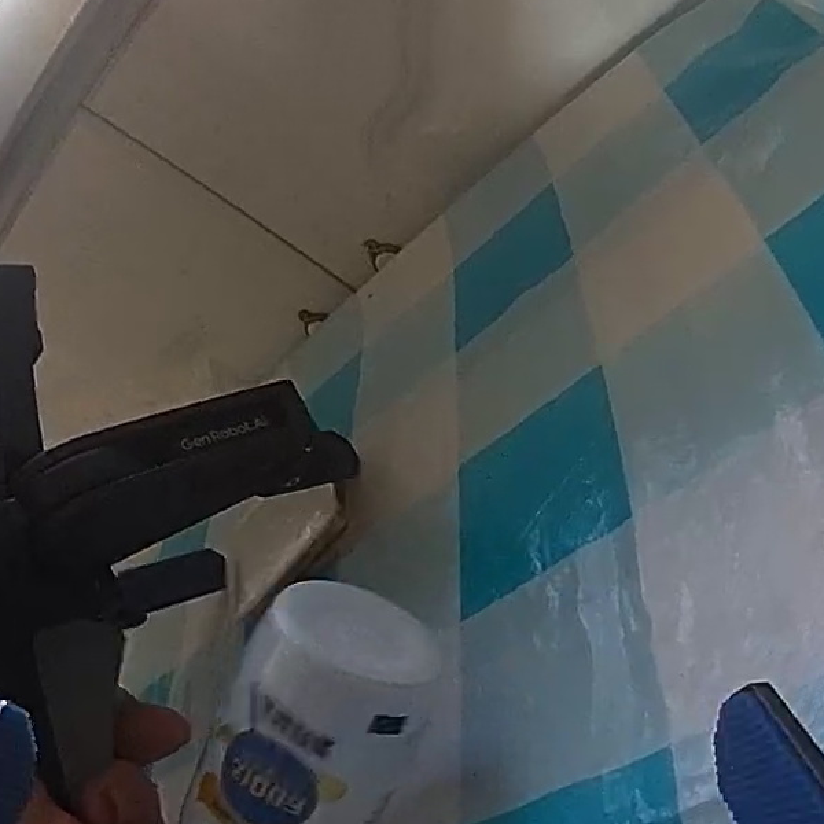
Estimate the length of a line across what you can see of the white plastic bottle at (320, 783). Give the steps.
Physical span ≈ 3.9 cm
Edge pixels: (210, 736), (383, 811)
Span in pixels = √((383 − 210)² + (811 − 736)²) = 189 px
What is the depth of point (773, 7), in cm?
23.8
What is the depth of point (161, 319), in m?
0.432
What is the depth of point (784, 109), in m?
0.209
